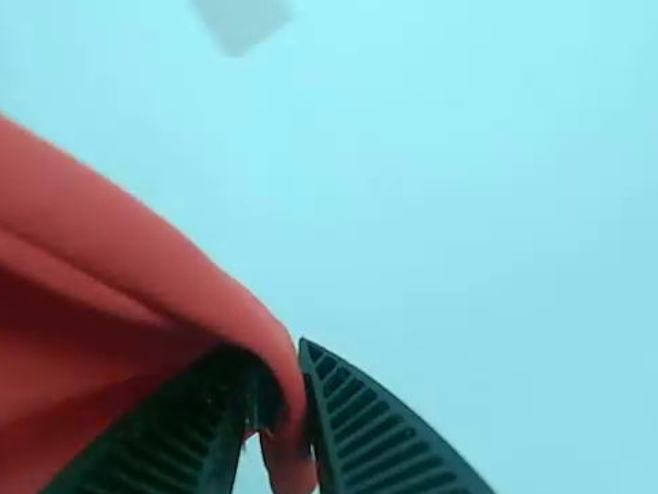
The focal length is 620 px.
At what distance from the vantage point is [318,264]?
0.557m

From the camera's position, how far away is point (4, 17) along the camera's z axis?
18.80 inches

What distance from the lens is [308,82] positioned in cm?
49.3

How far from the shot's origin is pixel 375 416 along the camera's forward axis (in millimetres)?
103

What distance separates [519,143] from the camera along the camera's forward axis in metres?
0.506

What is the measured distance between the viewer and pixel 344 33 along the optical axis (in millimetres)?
478

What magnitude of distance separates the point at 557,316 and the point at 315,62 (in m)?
0.307

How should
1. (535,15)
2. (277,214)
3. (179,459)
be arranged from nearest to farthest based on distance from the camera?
1. (179,459)
2. (535,15)
3. (277,214)

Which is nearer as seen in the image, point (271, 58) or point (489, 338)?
point (271, 58)

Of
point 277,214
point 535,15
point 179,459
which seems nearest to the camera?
point 179,459

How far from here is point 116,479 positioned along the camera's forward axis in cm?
8.5

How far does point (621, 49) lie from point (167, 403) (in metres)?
0.484

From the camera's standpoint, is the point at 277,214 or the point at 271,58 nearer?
the point at 271,58

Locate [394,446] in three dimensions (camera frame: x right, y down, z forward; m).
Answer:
(0.010, 0.031, 0.096)

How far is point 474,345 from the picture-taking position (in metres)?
0.575

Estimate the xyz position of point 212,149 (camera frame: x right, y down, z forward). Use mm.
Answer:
(-97, -81, 516)

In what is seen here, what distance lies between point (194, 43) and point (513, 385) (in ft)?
1.359

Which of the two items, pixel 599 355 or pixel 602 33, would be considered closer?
pixel 602 33

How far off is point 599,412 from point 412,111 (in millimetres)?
334

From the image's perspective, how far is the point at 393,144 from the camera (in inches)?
20.05

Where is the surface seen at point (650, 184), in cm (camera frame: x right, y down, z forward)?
(26.9, -5.3, 51.8)

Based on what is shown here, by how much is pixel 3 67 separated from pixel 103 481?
50.1 centimetres

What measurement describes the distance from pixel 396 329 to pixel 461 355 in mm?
67
